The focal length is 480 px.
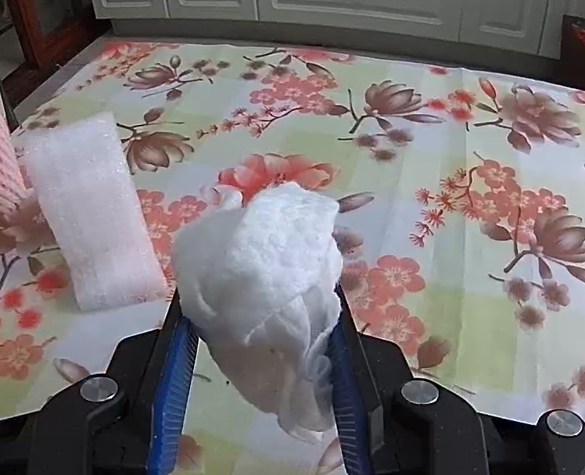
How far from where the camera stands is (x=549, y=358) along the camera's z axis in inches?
8.56

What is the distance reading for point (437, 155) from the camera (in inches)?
12.70

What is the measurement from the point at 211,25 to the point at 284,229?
1824 mm

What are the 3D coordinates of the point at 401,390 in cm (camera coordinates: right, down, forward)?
(1.9, 2.6, 7.9)

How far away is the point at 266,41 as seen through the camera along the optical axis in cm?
170.2

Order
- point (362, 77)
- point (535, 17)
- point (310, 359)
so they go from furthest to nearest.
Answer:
1. point (535, 17)
2. point (362, 77)
3. point (310, 359)

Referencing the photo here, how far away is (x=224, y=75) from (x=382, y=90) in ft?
0.46

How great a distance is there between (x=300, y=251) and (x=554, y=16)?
164.7cm

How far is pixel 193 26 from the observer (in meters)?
1.74

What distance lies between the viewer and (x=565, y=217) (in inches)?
11.00

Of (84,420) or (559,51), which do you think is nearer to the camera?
(84,420)

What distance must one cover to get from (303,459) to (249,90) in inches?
11.71

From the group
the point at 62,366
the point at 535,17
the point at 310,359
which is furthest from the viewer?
the point at 535,17

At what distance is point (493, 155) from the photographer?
32.1 centimetres

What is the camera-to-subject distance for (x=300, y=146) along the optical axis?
0.34 m

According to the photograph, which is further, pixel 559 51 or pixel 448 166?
pixel 559 51

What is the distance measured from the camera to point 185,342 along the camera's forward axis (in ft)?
0.33

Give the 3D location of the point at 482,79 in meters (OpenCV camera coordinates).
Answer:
(0.172, -0.136, 0.389)

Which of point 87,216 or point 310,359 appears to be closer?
point 310,359

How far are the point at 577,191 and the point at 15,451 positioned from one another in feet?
1.12

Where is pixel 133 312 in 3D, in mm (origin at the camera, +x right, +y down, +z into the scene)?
(-85, 42, 250)

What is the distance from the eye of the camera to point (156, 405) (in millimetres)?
75

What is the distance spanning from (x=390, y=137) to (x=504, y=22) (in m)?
1.38
